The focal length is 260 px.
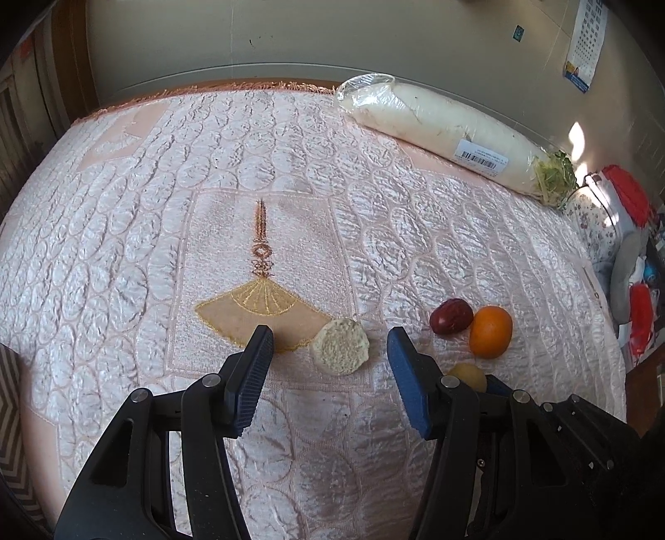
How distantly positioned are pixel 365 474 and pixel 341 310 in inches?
3.57

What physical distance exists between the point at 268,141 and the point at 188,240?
127 mm

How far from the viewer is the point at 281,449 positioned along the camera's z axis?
98 mm

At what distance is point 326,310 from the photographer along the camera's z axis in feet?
0.458

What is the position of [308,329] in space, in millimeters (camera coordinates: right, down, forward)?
(-11, 31, 132)

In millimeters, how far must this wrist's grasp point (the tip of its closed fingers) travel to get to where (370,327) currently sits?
25

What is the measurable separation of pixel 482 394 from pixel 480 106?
2.462 feet

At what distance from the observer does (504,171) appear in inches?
8.47

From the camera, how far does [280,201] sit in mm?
176

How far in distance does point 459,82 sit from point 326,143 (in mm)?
533

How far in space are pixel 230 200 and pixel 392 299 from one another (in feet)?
0.428

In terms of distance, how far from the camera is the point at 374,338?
13.5 cm

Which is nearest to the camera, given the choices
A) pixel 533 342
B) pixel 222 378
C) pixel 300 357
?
pixel 222 378

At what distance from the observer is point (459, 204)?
0.683 feet

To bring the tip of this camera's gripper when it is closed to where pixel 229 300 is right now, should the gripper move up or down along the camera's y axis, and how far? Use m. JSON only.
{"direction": "up", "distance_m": 0.018}

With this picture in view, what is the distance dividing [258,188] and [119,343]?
14.4 centimetres

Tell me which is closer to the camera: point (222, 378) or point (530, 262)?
point (222, 378)

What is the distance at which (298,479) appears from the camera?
9.0cm

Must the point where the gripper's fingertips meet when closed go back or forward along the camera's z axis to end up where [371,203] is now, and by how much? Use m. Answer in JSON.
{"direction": "forward", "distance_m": 0.058}

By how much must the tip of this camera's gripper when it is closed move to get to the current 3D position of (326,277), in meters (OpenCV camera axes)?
(-0.001, -0.031, 0.020)

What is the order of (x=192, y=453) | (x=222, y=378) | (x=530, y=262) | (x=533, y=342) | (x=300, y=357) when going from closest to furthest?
1. (x=192, y=453)
2. (x=222, y=378)
3. (x=300, y=357)
4. (x=533, y=342)
5. (x=530, y=262)

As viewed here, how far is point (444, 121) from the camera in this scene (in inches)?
7.88

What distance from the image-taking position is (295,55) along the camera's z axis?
15.51 inches

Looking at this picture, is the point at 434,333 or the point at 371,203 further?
the point at 371,203

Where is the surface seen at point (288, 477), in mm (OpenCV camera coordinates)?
(-19, 97, 90)

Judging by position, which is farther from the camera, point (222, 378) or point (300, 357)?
point (300, 357)

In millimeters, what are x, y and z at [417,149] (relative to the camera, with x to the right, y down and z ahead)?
(96, -132, 244)
